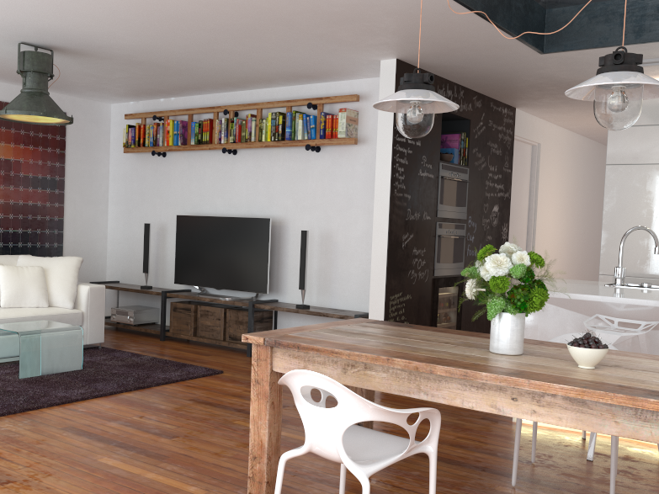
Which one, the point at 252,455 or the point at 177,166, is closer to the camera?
the point at 252,455

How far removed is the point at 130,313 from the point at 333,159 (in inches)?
109

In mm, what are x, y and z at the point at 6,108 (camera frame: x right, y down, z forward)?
(-2406, -1034, 5485)

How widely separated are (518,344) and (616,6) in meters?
3.15

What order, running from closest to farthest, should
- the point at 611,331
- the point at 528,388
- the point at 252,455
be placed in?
the point at 528,388
the point at 252,455
the point at 611,331

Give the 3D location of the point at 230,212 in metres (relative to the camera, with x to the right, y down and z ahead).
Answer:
(-0.99, -0.34, 7.39)

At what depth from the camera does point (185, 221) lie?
747cm

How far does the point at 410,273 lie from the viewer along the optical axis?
6.07 m

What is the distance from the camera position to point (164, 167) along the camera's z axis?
26.0ft

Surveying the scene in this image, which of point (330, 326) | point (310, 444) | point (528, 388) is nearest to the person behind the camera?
point (528, 388)

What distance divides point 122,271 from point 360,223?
3.19 meters

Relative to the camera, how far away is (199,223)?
24.2ft

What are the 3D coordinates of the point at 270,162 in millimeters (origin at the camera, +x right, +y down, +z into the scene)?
(-562, -800, 7101)

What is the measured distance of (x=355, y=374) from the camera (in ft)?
9.57

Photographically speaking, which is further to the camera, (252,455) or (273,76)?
(273,76)

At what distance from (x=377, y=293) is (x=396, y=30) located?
6.48ft

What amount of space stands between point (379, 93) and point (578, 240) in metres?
5.01

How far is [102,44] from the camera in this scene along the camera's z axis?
18.2ft

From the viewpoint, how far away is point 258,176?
7.18 metres

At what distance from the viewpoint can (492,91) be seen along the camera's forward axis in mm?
6893

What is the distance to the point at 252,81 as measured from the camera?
22.3 feet

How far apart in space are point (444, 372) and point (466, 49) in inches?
131

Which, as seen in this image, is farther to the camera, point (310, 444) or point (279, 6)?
point (279, 6)
